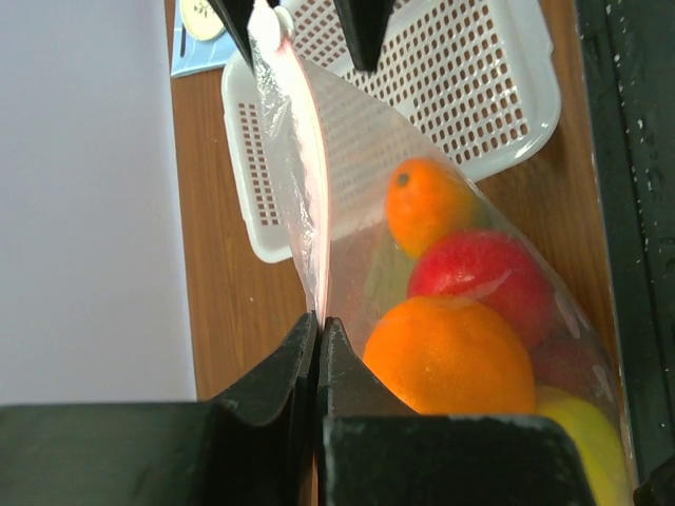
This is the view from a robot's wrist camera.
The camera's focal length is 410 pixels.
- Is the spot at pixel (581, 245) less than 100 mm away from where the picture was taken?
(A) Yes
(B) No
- B
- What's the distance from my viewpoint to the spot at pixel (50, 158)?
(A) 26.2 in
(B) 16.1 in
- A
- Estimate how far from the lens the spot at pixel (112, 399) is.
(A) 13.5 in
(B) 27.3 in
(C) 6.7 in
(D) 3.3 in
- B
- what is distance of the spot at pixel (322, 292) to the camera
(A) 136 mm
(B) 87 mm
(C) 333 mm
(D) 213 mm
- A
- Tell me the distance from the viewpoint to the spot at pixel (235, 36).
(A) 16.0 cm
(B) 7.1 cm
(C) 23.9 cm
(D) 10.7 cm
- C
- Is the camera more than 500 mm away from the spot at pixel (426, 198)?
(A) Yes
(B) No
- B
